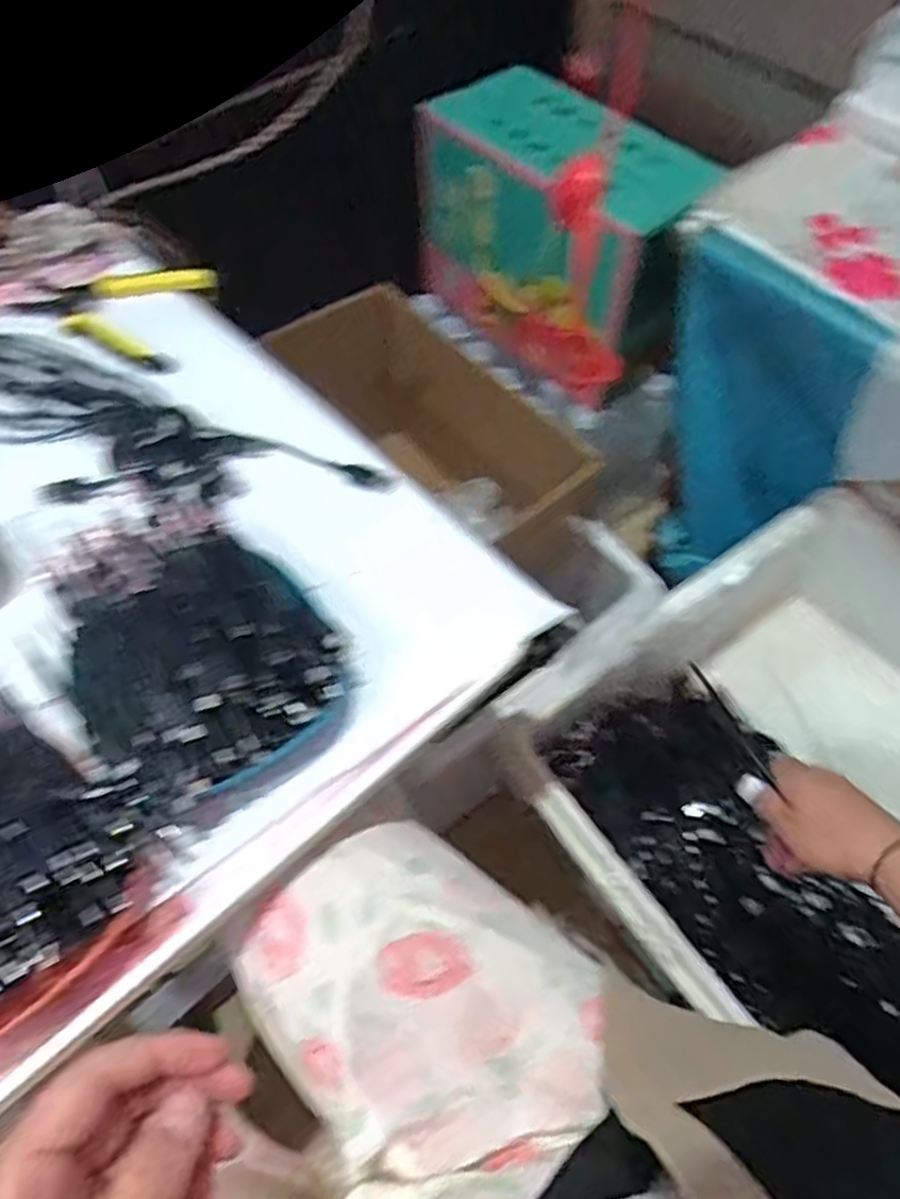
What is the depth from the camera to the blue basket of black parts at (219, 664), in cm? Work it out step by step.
Edges: (91, 529), (272, 780)
Physical span parallel to the image plane ≈ 17.3 cm
Span in pixels = sqrt((272 - 91)^2 + (780 - 529)^2) = 309 px
Focal length ≈ 800 px
Depth = focal length * physical span / span in pixels = 800 * 17.3 / 309 = 44.8 cm
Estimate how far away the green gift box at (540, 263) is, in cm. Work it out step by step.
Edges: (415, 158), (673, 294)
Physical span parallel to the image plane ≈ 35.3 cm
Span in pixels = sqrt((673 - 415)^2 + (294 - 158)^2) = 292 px
Depth = focal length * physical span / span in pixels = 800 * 35.3 / 292 = 96.7 cm
